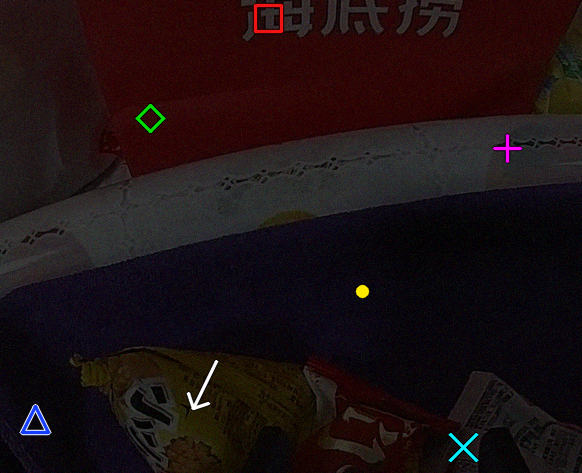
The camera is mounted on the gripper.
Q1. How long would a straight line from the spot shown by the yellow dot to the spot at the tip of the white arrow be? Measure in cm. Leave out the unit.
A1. 9

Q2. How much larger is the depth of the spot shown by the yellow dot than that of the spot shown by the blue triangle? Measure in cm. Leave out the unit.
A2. 4

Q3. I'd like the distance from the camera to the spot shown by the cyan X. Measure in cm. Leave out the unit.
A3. 13

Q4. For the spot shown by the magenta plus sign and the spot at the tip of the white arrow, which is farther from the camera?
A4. spot shown by the magenta plus sign

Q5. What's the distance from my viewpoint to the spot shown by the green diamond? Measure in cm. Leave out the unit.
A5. 21

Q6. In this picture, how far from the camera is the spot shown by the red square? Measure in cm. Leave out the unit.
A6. 18

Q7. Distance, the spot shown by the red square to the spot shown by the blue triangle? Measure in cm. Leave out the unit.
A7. 18

